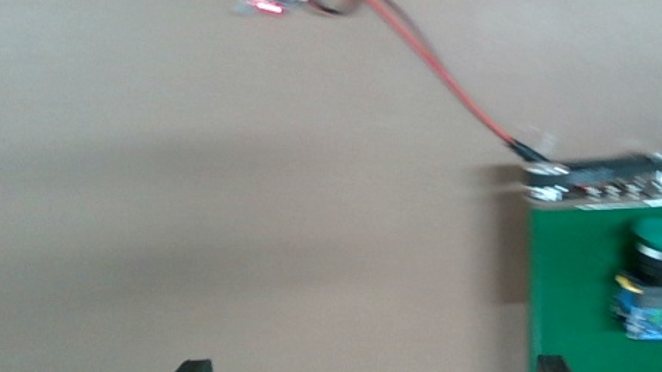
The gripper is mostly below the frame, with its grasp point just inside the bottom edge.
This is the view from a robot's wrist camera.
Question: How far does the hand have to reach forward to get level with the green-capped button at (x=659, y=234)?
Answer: around 211 millimetres

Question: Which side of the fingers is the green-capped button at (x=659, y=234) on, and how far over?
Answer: right 180 millimetres

